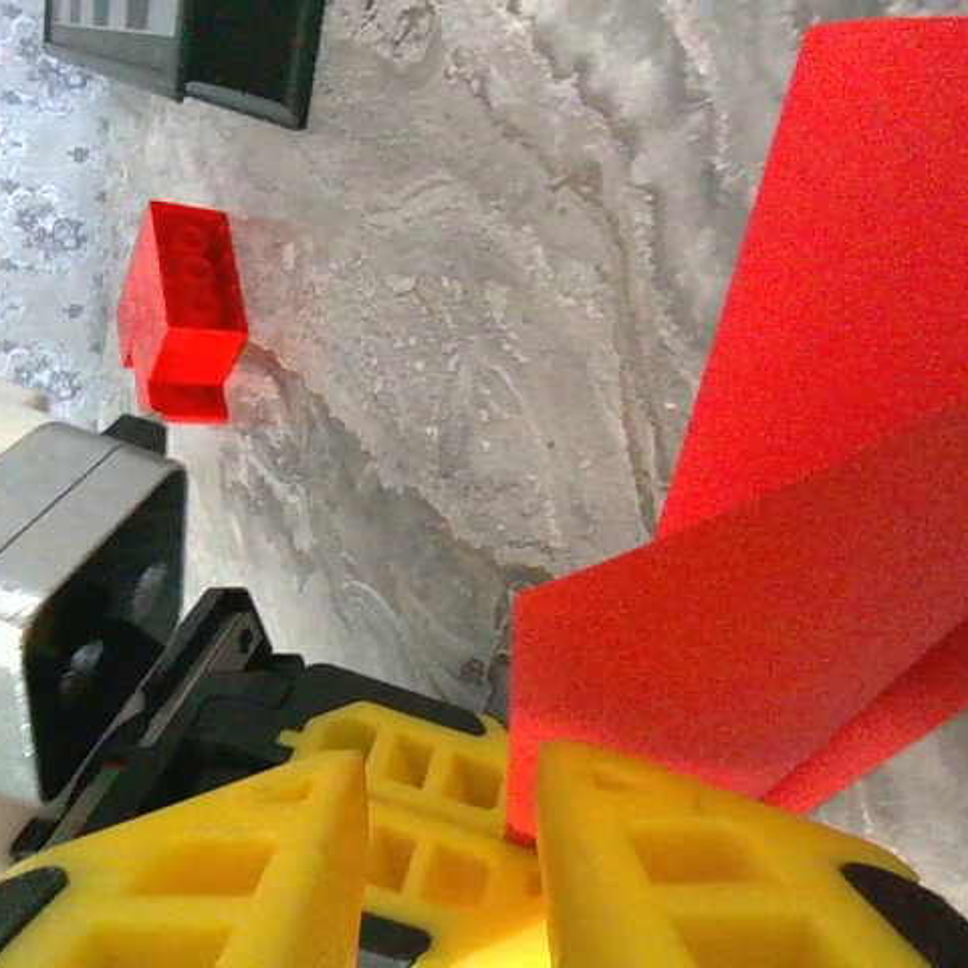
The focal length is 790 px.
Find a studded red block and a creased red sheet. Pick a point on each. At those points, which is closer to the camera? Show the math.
Studded red block: at (184, 323), depth ≈ 30.0 cm
Creased red sheet: at (866, 555), depth ≈ 5.8 cm
Comparison: 5.8 < 30.0
Closer to the camera: creased red sheet
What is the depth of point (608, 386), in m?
0.148
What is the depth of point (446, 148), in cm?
19.3
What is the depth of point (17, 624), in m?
0.094
